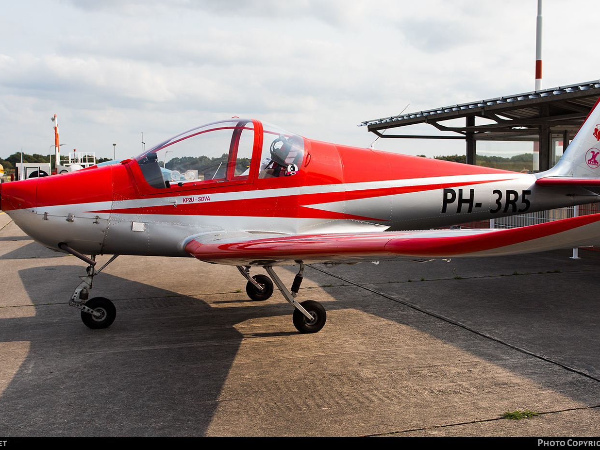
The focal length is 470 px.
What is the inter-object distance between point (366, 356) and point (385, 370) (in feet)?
1.11

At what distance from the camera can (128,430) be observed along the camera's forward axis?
108 inches

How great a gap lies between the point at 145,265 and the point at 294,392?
6.13m

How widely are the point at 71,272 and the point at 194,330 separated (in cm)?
418

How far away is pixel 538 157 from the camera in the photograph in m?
14.5

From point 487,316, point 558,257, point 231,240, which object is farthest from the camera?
point 558,257

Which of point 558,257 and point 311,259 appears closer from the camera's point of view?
point 311,259

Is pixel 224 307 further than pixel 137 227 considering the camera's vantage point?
Yes

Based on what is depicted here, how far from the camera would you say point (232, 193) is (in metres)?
4.51

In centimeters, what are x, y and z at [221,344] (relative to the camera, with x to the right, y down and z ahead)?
(-71, 109, 429)

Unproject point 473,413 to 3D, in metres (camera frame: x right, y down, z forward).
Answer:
(1.08, 1.17, 2.85)

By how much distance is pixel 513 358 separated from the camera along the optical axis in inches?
147

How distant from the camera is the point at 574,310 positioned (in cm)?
511

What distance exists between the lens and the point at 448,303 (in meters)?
5.55

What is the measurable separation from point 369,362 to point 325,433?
118 centimetres

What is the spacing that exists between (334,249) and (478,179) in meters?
3.02

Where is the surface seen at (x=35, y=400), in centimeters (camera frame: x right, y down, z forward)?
(-175, 116, 319)

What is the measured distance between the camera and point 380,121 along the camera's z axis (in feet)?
48.7

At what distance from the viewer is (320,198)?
15.4ft

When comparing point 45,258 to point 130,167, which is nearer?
point 130,167

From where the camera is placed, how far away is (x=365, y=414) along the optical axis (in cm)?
289

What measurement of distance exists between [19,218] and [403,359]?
3660mm

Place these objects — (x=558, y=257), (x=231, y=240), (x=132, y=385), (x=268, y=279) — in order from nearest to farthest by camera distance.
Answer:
(x=132, y=385)
(x=231, y=240)
(x=268, y=279)
(x=558, y=257)
